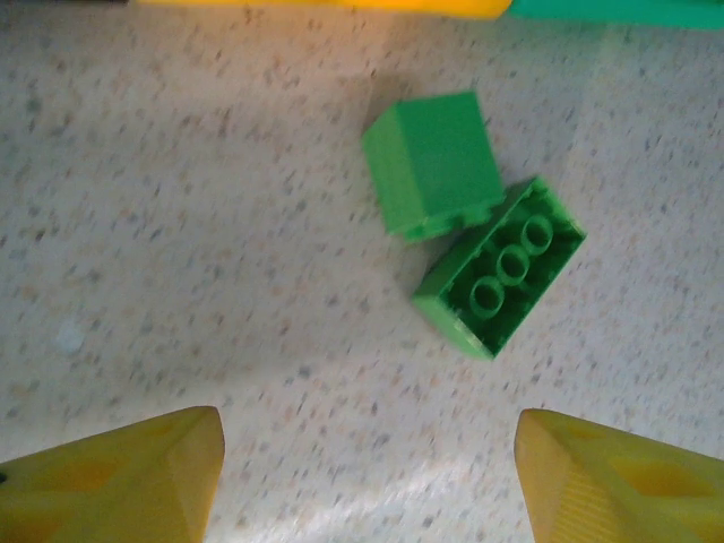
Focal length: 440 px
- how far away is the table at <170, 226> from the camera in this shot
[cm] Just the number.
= 14.2
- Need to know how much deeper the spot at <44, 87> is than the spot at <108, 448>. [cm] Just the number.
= 6.2
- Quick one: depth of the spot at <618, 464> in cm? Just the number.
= 6.7
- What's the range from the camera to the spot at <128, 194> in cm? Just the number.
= 13.8
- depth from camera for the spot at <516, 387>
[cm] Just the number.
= 18.0
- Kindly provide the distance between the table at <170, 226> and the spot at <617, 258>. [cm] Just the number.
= 18.9
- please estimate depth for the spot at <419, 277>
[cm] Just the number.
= 16.9
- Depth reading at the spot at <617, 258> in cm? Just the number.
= 20.2
